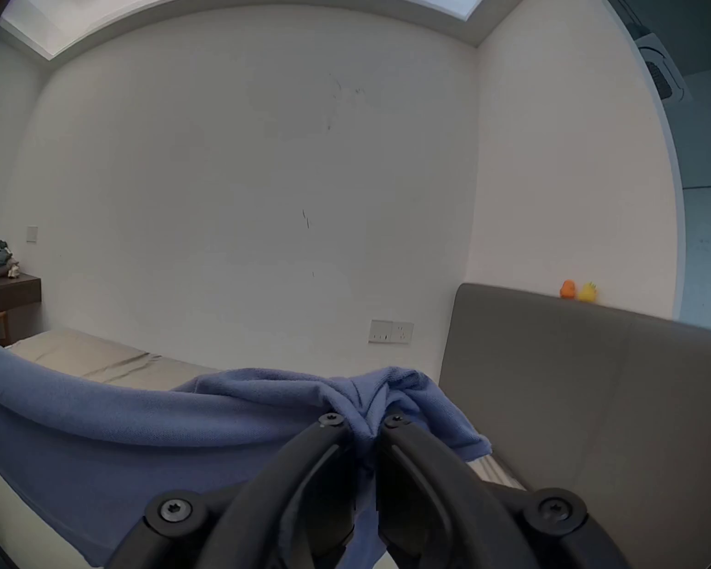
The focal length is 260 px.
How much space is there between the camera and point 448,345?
3.225ft

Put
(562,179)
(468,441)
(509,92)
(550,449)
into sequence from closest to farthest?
(468,441)
(550,449)
(562,179)
(509,92)

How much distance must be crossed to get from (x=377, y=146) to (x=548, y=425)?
3.502 ft

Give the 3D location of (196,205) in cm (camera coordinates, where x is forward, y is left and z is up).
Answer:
(86.9, 62.0, 30.9)

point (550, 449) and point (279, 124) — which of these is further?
point (279, 124)

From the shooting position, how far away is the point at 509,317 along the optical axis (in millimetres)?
659

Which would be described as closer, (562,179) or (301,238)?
(562,179)

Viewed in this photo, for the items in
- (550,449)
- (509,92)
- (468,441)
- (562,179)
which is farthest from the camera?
(509,92)

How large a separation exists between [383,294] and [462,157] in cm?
69.1

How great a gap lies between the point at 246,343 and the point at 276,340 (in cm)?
12.1

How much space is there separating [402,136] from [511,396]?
3.319ft

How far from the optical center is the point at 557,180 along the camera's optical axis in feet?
1.837

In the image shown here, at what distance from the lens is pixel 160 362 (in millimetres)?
854

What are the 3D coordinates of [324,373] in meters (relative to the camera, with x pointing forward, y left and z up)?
(0.974, 0.121, -0.347)

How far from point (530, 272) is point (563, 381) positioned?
1.165ft

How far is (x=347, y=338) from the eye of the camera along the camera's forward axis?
38.47 inches

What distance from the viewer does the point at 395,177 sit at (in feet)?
3.145

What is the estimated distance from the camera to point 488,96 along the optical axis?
905 mm

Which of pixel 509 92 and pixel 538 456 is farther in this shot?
pixel 509 92

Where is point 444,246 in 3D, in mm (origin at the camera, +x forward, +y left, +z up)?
(998, -357, 155)

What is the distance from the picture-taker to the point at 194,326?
2.947 feet

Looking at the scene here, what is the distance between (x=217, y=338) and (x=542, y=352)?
1071mm

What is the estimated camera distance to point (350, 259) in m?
0.961
